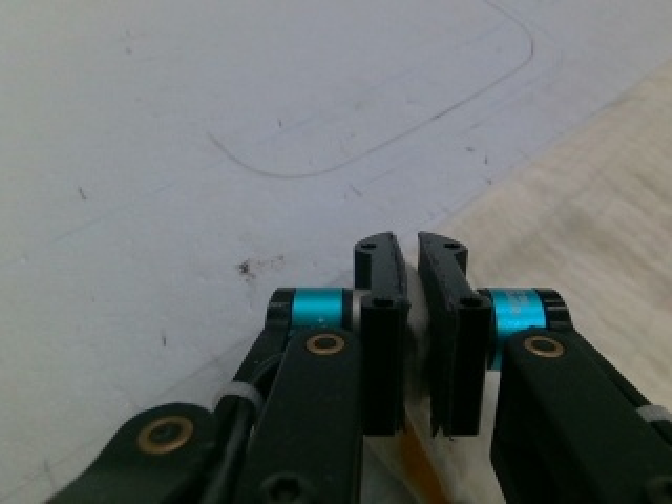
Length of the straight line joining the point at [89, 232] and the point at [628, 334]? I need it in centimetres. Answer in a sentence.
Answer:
Measured point to point, the point at [89, 232] and the point at [628, 334] are 15.4 centimeters apart.
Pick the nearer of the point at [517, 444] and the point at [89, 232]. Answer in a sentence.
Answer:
Of the point at [517, 444] and the point at [89, 232], the lower depth value goes to the point at [517, 444].
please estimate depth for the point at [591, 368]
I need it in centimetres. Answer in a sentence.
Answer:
From the look of it, the point at [591, 368] is 6.4 centimeters from the camera.
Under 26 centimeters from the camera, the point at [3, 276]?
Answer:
yes
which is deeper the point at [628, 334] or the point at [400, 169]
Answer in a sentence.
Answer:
Between the point at [628, 334] and the point at [400, 169], the greater distance from the camera belongs to the point at [400, 169].
